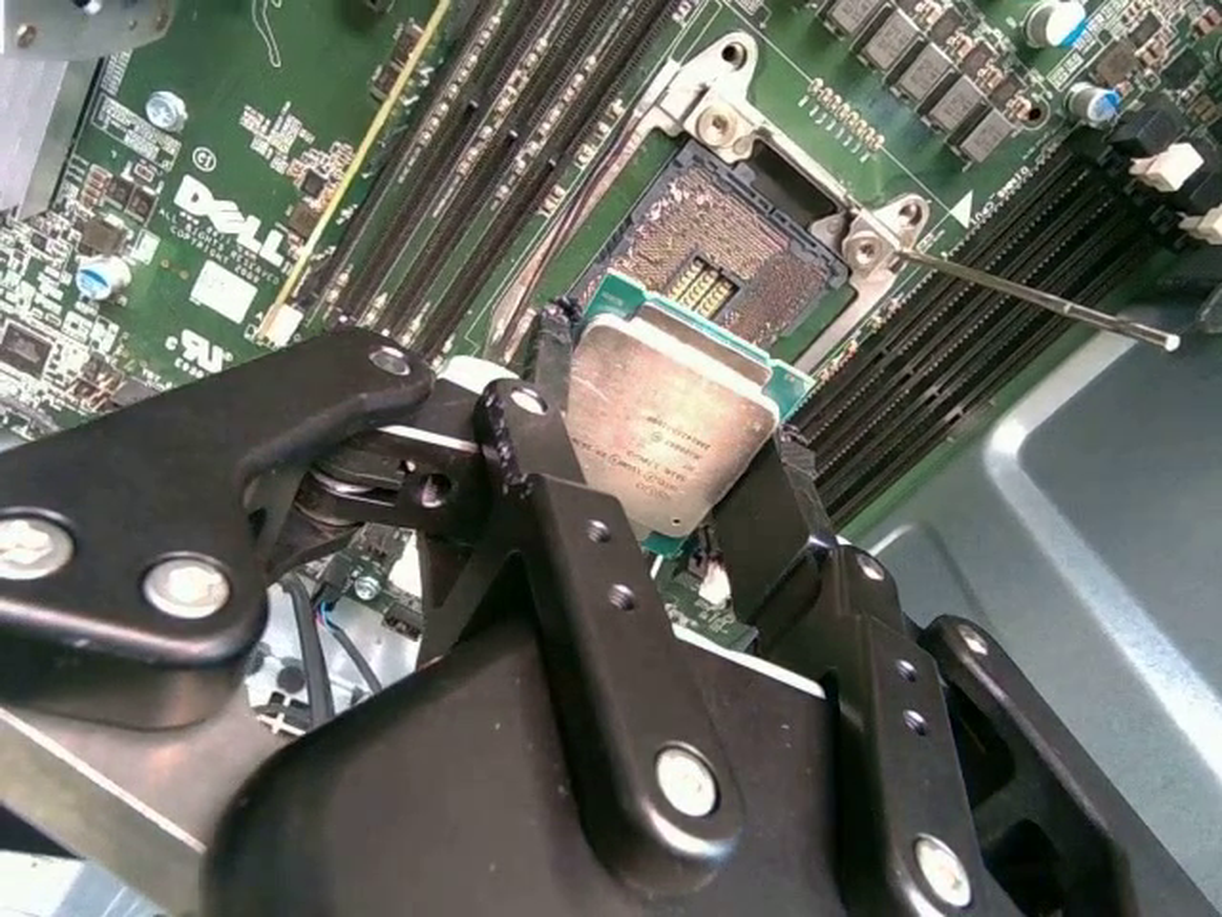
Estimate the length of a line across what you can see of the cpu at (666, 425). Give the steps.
Real size ≈ 3.8 cm
Opposite edges: (572, 371), (744, 470)
Size in pixels = √((744 - 572)² + (470 - 371)²) = 198 px
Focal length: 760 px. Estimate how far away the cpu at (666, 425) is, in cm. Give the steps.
Depth = focal length × real size / size in pixels = 760 × 3.8 / 198 = 14.6 cm
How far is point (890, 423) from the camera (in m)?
0.21
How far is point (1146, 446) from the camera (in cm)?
17.3
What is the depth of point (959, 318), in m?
0.19
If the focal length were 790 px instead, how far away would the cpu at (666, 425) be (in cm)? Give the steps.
Depth = focal length × real size / size in pixels = 790 × 3.8 / 198 = 15.2 cm
